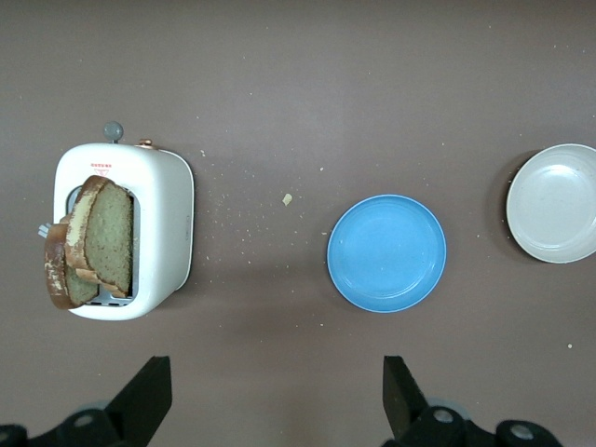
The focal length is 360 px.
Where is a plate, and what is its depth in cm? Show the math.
Location: (387, 249)
Endpoints: (327, 253), (445, 253)
Span in the image = 445 - 327 = 118 px
Actual span: about 19.8 cm
Depth = focal length * actual span / span in the image = 360 * 19.8 / 118 = 60.4 cm
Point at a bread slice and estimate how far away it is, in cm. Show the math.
Location: (98, 247)
Endpoints: (98, 282), (100, 176)
Span in the image = sqrt((100 - 98)^2 + (282 - 176)^2) = 106 px
Actual span: about 11.2 cm
Depth = focal length * actual span / span in the image = 360 * 11.2 / 106 = 38.0 cm
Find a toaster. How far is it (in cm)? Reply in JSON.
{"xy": [155, 176], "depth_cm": 44.5}
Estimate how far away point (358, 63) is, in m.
0.578
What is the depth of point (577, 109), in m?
0.596
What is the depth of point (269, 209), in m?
0.604
